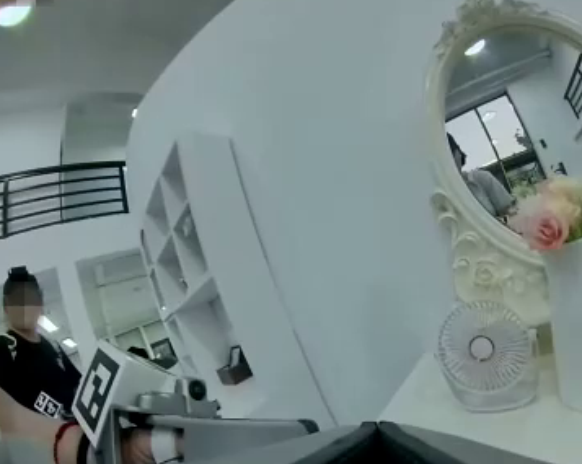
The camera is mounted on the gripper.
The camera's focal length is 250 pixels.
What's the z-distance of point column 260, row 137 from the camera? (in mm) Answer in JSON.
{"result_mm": 1088}

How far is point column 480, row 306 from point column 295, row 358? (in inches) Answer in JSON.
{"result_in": 33.4}

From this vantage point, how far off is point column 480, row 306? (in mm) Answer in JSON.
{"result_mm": 273}

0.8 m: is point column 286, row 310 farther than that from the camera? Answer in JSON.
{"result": true}

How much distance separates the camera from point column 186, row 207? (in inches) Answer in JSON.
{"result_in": 42.5}

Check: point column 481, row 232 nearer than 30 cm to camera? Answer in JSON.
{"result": false}

